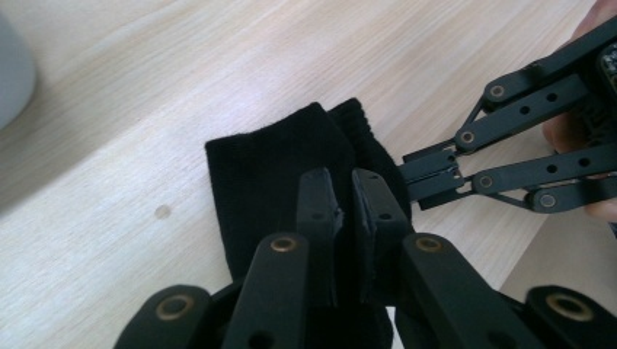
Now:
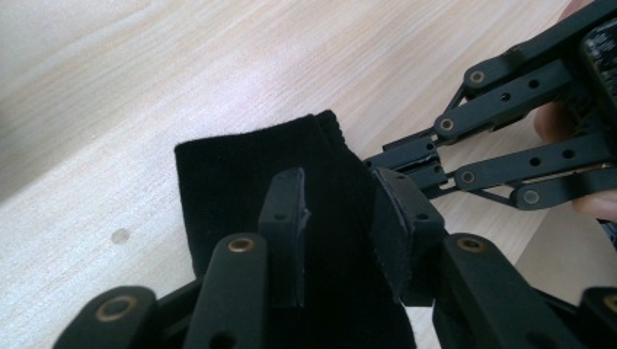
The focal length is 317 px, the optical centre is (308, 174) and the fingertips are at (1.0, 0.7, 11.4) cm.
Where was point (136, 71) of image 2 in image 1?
[175, 58]
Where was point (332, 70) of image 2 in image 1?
[358, 61]
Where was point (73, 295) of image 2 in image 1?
[122, 265]
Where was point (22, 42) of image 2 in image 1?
[72, 28]
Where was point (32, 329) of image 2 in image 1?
[87, 293]
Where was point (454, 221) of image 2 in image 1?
[472, 222]
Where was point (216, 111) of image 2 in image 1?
[249, 97]
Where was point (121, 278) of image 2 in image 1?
[164, 250]
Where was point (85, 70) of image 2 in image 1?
[129, 55]
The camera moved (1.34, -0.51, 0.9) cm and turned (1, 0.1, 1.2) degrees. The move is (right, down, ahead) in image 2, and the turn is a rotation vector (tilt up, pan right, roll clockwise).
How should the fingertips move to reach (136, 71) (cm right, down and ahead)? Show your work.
Match in image 1: (175, 58)
Lens distortion: small
Corrected for the turn = (175, 58) rotated by (-1, -0.1, -1.2) degrees = (173, 67)
Shift in x = 173 - 136 = 37 px
Pixels from centre = 173 - 308 = -135 px
Depth = (focal length * move right - pixels from centre * move ahead) / shift = (317 * 1.34 - (-135) * 0.9) / 37 = (424.78 - (-121.5)) / 37 = 546.28 / 37 = 14.8 cm
Right of the camera = (x - centre x) * depth / focal length = (136 - 308) * 14.8 / 317 = -8.0 cm
Down from the camera = (y - centre y) * depth / focal length = (71 - 174) * 14.8 / 317 = -4.8 cm
Offset = (right, down, depth) - fingertips = (-8.0, -4.8, 14.8) - (1.0, 0.7, 11.4) = (-9.0, -5.5, 3.4) cm
Would closing now pinch that exact spot? no
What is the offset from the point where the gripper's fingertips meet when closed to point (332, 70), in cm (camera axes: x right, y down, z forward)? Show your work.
Match in image 1: (358, 61)
Lens distortion: small
Corrected for the turn = (358, 61) rotated by (-1, -0.1, -1.2) degrees = (355, 66)
Shift in x = 355 - 332 = 23 px
Pixels from centre = 355 - 308 = 47 px
Depth = (focal length * move right - pixels from centre * move ahead) / shift = (317 * 1.34 - 47 * 0.9) / 23 = (424.78 - 42.3) / 23 = 382.48 / 23 = 16.6 cm
Right of the camera = (x - centre x) * depth / focal length = (332 - 308) * 16.6 / 317 = 1.3 cm
Down from the camera = (y - centre y) * depth / focal length = (70 - 174) * 16.6 / 317 = -5.4 cm
Offset = (right, down, depth) - fingertips = (1.3, -5.4, 16.6) - (1.0, 0.7, 11.4) = (0.3, -6.1, 5.2) cm
Would closing now pinch that exact spot? no
